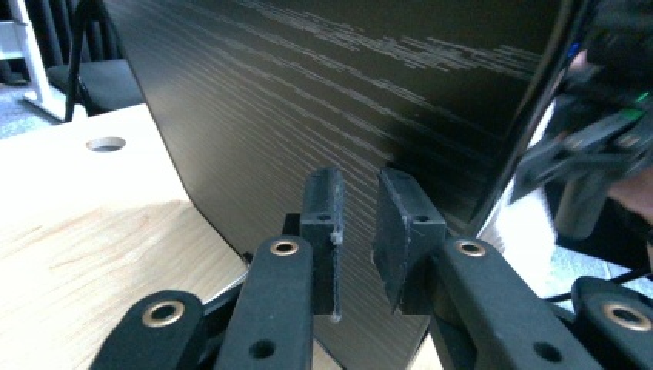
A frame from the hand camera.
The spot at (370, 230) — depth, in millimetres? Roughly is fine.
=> 144 millimetres
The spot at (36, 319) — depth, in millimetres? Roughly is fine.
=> 256 millimetres
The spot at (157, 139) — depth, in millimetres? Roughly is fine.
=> 503 millimetres
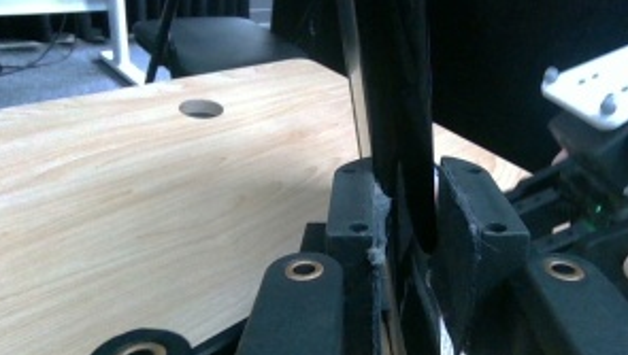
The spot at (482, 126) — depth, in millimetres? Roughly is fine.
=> 1370 millimetres
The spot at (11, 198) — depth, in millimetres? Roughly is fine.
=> 386 millimetres
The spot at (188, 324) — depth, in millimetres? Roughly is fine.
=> 307 millimetres
